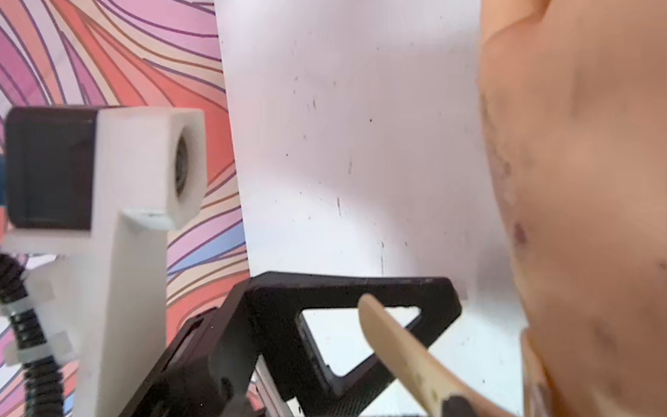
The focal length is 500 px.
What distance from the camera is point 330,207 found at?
0.333m

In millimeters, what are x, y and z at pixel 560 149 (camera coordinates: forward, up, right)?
(91, 11, 43)

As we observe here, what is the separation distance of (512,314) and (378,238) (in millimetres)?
100

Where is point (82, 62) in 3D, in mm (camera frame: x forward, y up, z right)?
(584, 161, -293)

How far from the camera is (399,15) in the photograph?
0.679 feet

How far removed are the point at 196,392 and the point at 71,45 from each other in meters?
0.546

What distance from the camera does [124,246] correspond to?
143 millimetres

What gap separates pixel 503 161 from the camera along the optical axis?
104 mm

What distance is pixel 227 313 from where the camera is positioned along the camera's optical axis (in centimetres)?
19.0

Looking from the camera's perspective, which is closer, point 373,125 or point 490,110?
point 490,110

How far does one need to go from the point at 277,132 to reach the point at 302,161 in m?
0.057

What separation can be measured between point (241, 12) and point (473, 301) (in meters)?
0.358

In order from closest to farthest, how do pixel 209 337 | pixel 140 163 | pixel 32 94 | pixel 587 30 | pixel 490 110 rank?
pixel 587 30, pixel 490 110, pixel 140 163, pixel 209 337, pixel 32 94

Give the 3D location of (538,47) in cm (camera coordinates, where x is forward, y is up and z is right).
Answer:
(9.4, 3.0, 4.0)

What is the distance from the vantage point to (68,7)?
22.36 inches

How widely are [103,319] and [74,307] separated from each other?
1.7cm

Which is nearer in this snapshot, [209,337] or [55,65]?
[209,337]

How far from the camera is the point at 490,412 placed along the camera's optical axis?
0.353ft

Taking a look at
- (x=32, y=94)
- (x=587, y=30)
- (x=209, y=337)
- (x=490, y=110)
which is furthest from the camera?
(x=32, y=94)

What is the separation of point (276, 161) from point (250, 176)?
4.44 inches

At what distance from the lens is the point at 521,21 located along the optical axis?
9.9cm

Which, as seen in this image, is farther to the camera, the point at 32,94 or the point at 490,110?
the point at 32,94

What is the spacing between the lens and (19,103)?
22.57 inches
